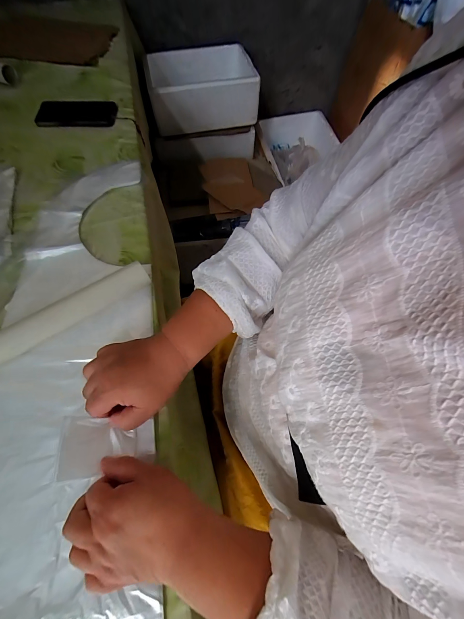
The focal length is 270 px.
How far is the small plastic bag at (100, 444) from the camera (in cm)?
30.9
